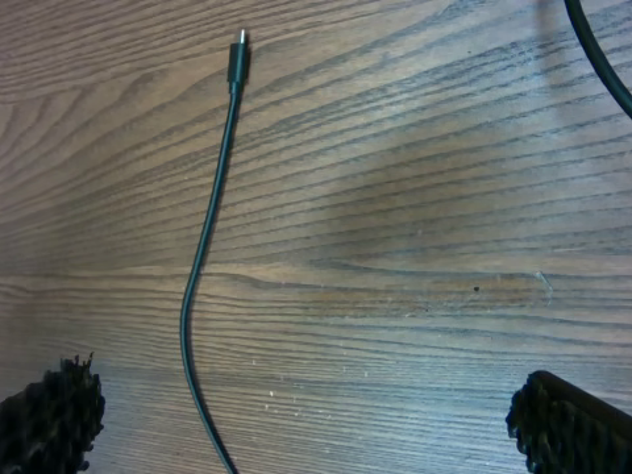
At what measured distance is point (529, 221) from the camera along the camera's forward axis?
0.20 meters

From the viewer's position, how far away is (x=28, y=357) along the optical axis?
341 millimetres

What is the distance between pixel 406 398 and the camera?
0.24 m

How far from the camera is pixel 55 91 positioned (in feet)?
0.92

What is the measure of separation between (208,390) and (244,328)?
0.06 metres

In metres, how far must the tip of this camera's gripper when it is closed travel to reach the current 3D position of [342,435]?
0.18

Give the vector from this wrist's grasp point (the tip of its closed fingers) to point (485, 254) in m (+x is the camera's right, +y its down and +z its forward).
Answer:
(0.083, -0.026, 0.114)

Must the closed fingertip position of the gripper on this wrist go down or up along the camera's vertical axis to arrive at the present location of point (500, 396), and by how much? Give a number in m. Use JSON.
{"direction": "down", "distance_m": 0.049}

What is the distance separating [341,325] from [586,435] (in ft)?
0.57

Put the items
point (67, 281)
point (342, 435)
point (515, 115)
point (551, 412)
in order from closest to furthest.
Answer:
point (551, 412), point (515, 115), point (342, 435), point (67, 281)

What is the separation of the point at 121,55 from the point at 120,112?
0.03 meters

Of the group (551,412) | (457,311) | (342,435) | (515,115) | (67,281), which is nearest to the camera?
(551,412)

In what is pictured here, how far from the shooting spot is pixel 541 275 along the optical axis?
203mm

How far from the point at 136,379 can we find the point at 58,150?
169 mm

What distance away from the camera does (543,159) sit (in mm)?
193

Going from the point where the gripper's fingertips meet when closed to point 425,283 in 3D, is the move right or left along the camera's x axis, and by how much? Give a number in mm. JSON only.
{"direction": "right", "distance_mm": 57}

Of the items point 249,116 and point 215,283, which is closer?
point 249,116

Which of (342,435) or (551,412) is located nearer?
(551,412)

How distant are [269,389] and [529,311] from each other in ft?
0.52

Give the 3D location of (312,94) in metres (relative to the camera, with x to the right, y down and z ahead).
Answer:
(-0.002, -0.075, 0.222)

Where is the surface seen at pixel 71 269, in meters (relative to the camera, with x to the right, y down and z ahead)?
(-0.175, 0.023, 0.306)

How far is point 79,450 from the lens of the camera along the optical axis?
0.09 meters

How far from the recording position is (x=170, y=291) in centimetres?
28.0

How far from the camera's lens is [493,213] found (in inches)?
8.06

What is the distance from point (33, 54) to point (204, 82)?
0.13 metres

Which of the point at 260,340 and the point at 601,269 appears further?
the point at 260,340

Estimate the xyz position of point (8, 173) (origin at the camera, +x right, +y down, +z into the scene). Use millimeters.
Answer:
(-224, -47, 309)
